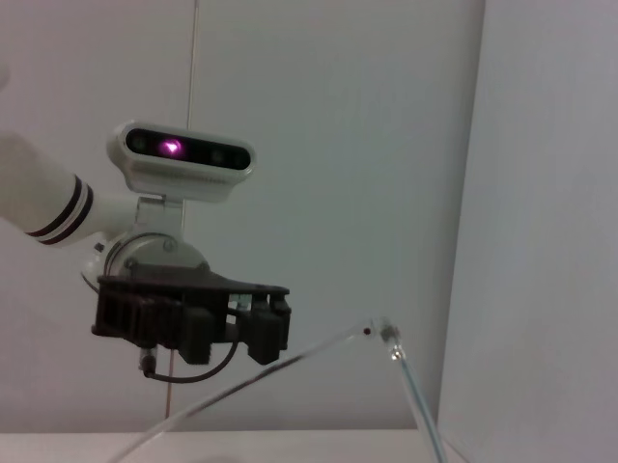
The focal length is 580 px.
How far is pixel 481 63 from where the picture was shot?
2.542ft

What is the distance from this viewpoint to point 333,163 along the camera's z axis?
0.768 meters

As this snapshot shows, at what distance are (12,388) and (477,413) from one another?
56.8 centimetres

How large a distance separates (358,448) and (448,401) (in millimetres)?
139

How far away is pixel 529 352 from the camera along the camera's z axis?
2.088 feet

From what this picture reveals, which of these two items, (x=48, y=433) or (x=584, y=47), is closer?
(x=584, y=47)

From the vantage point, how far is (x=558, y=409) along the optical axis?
0.586 meters

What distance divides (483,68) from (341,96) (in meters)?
0.189

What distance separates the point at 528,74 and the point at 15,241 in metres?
0.622

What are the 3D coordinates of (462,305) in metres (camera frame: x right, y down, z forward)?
(0.196, 0.097, 0.786)

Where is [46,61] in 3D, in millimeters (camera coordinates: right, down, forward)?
(-307, -197, 674)

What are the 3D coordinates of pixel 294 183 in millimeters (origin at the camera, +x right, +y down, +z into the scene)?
(-28, -65, 757)

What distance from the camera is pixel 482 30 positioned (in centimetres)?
77.8

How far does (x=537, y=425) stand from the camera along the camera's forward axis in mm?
616

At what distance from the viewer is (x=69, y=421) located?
2.396 feet

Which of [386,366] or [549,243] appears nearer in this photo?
[549,243]

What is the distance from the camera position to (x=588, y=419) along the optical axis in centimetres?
54.4

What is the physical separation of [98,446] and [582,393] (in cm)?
53.9

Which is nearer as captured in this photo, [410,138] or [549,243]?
[549,243]

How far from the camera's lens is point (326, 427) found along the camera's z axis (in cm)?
81.7

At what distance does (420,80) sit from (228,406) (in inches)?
19.86
